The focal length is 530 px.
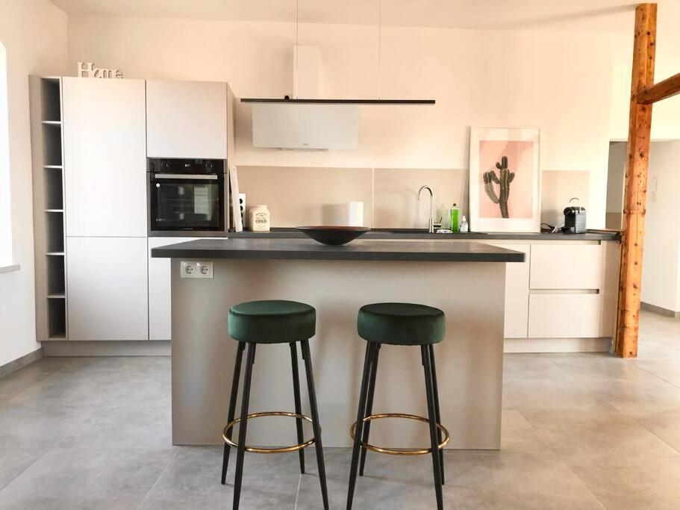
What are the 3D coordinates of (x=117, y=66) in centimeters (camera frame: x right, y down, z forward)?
(-200, -169, 473)

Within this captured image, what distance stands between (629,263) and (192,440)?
146 inches

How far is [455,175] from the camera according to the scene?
5.00m

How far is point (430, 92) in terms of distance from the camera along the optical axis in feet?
16.1

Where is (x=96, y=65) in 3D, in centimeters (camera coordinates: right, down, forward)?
(-217, -169, 470)

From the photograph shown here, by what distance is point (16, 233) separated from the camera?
12.7ft

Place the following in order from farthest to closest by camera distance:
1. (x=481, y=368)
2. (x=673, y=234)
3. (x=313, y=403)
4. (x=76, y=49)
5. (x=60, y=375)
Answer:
(x=673, y=234) > (x=76, y=49) > (x=60, y=375) > (x=481, y=368) > (x=313, y=403)

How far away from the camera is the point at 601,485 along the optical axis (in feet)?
7.60

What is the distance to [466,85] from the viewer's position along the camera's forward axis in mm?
4918

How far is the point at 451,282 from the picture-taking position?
8.63ft

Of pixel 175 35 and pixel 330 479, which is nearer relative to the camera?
pixel 330 479

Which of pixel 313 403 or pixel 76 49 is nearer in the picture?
pixel 313 403

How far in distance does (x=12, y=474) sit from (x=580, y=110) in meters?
5.15

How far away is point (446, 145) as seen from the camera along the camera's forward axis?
4965 millimetres

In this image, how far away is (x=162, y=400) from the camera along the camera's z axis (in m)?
3.29

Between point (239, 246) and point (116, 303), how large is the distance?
2139 mm

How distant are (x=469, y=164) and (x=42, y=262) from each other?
379 cm

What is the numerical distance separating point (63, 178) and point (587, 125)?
4658 mm

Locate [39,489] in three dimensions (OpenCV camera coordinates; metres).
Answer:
(-1.27, 0.99, 2.22)

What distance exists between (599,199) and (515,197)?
88 centimetres

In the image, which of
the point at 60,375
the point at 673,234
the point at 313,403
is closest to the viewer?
the point at 313,403

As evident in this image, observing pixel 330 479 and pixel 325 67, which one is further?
pixel 325 67

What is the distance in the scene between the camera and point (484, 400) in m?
2.64
